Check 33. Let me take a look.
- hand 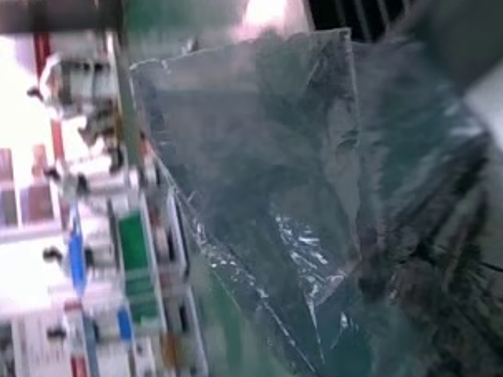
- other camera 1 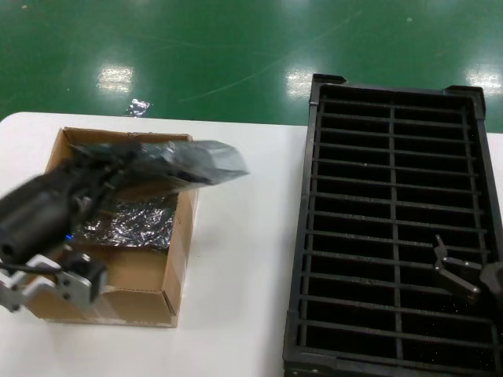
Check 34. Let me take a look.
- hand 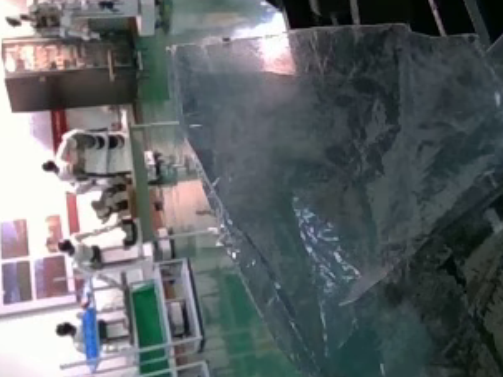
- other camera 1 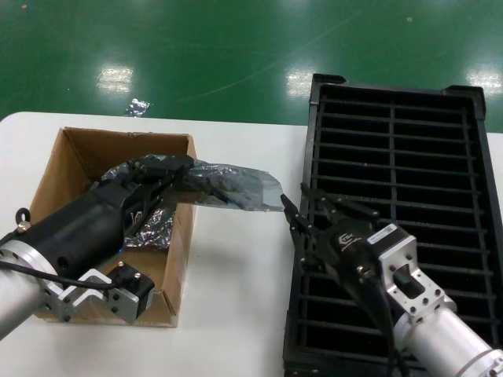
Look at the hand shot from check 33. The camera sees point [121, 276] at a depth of 6.66 meters.
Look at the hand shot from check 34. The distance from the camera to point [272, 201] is 0.19 meters.
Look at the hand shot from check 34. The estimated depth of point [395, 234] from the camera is 0.18 meters.
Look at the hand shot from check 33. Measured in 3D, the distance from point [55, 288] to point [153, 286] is 1.08 meters.
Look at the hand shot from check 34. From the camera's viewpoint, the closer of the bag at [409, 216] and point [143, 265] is the bag at [409, 216].
